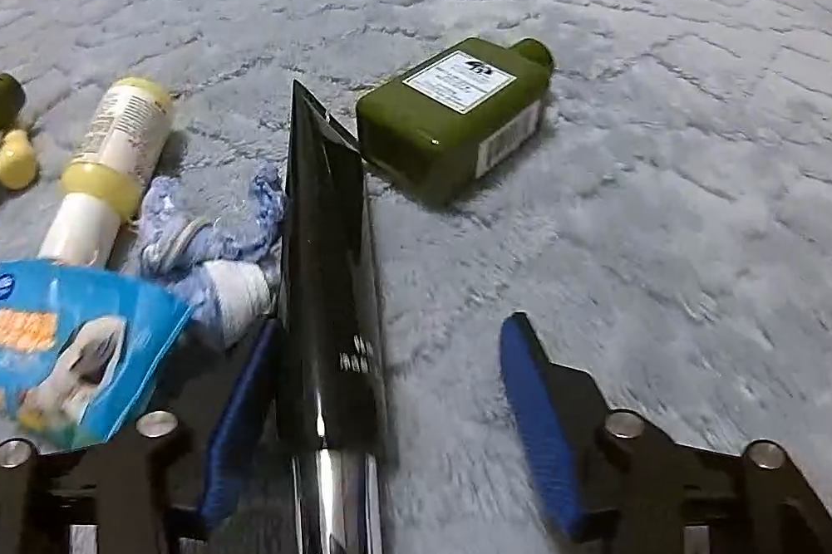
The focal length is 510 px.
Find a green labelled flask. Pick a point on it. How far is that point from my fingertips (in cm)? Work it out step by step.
Where the fingertips would meet: pixel (391, 342), depth ≈ 12.9 cm
Green labelled flask: pixel (454, 117), depth ≈ 15.5 cm
Forward = object depth - fingertip depth = 15.5 - 12.9 = 2.6 cm
Right of the fingertips ≈ 1.9 cm
Down from the fingertips ≈ -6.2 cm
Distance = √(forward² + right² + down²) = √(2.6² + 1.9² + (-6.2)²) = 7.0 cm
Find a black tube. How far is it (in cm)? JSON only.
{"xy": [333, 287], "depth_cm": 11.5}
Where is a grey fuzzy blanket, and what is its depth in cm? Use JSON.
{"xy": [678, 171], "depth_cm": 17.3}
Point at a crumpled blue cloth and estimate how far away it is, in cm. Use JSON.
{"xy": [213, 229], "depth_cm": 12.9}
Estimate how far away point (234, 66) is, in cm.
23.4
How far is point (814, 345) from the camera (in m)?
0.117
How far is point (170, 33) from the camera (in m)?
0.267
